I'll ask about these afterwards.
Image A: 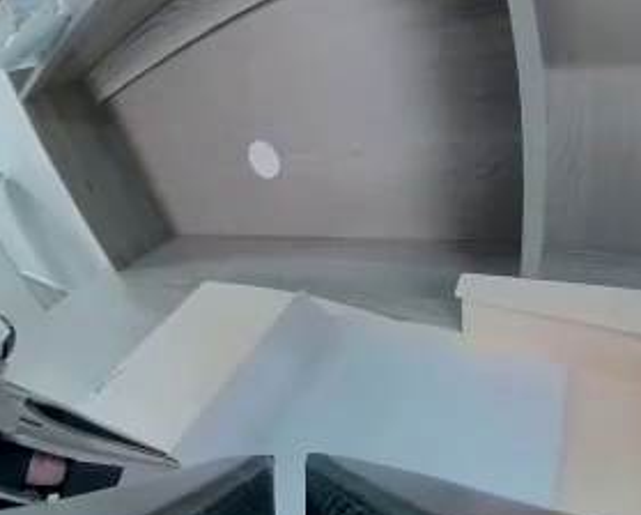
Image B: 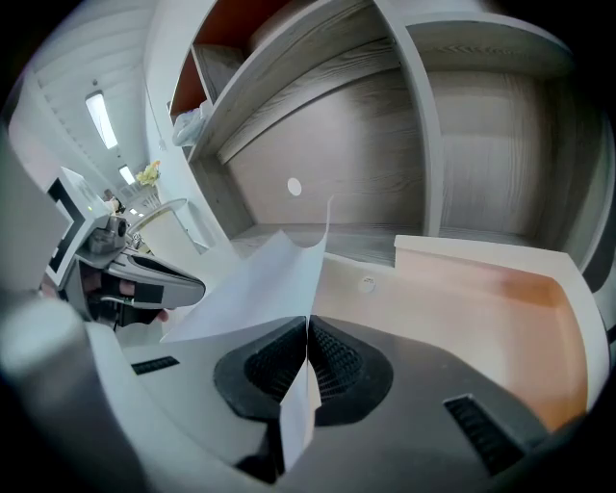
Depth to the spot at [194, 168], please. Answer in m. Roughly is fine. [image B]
About 0.41 metres from the camera.
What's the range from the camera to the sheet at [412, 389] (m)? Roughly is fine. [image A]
The camera is 0.22 metres from the sheet at [412, 389].
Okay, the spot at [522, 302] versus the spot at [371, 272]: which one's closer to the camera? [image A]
The spot at [522, 302] is closest.
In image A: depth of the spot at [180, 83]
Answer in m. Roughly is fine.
It's roughly 0.42 metres from the lens.
